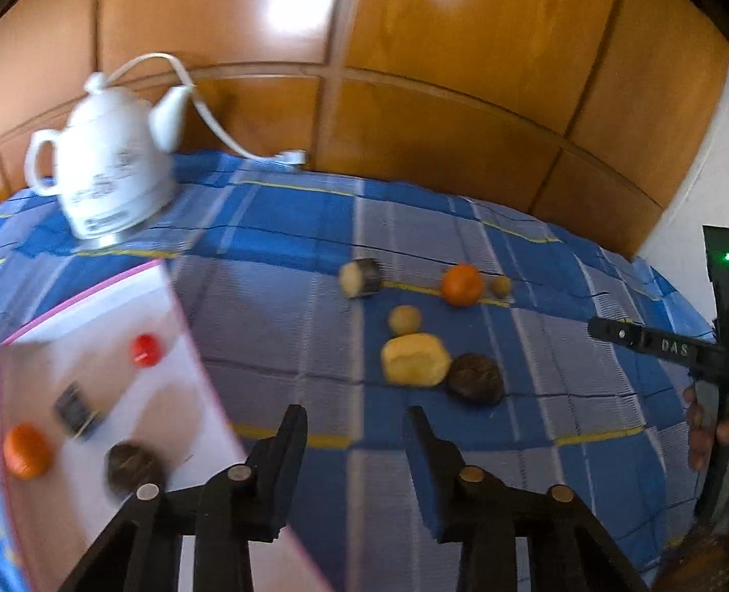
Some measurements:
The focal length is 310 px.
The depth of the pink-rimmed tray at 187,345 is 7.0 in.
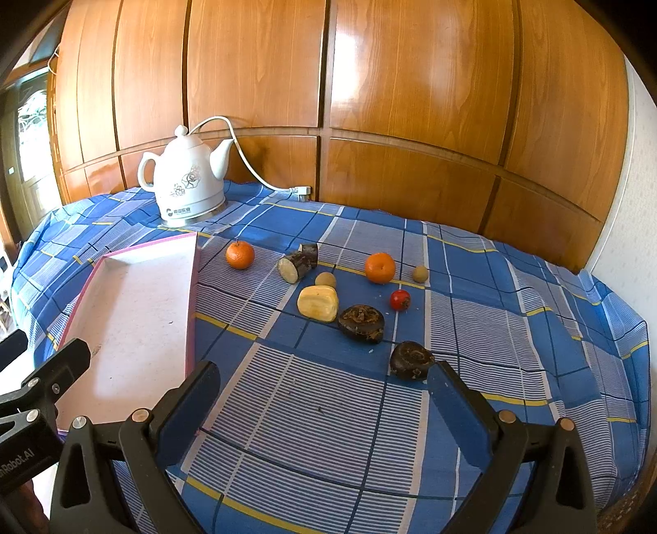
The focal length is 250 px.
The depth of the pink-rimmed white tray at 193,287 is 10.7 in.
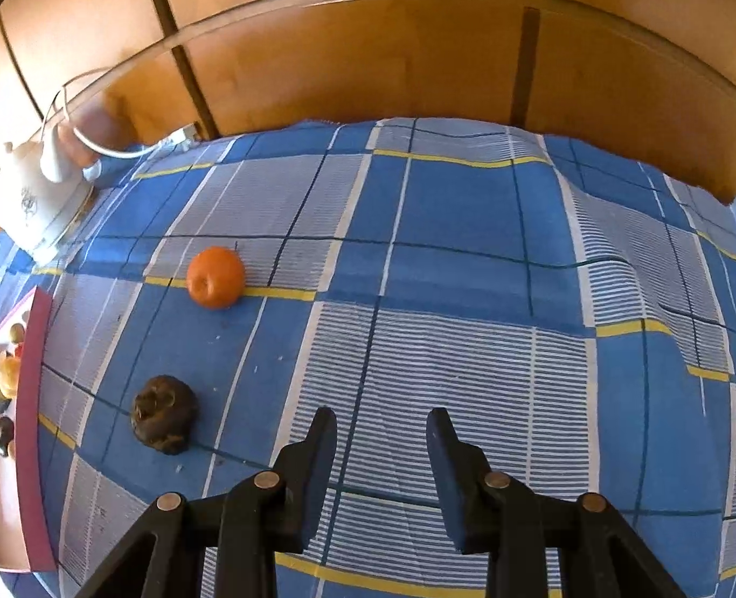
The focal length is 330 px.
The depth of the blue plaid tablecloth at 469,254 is 8.4 in.
